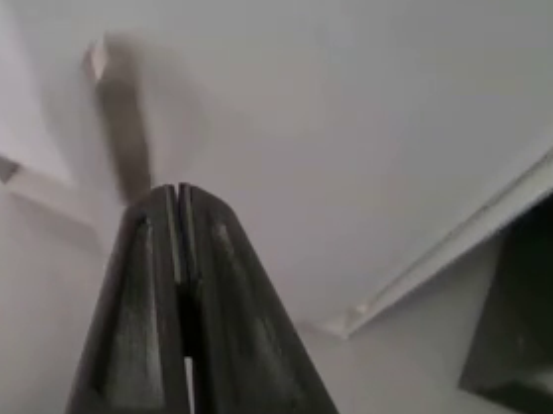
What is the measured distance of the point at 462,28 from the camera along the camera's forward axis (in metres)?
0.328

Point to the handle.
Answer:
(125, 107)

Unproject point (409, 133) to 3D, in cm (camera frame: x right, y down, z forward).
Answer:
(7.6, -4.4, 41.8)

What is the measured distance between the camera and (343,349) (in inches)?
39.20

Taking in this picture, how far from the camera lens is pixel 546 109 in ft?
1.206

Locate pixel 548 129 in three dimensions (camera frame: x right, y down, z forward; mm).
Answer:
(139, -40, 383)

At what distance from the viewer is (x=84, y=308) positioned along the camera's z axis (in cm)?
99.3

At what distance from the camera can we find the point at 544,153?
0.404 metres

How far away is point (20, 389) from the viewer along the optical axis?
937 mm

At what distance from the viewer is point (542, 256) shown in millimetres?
936

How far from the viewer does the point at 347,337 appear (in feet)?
3.287
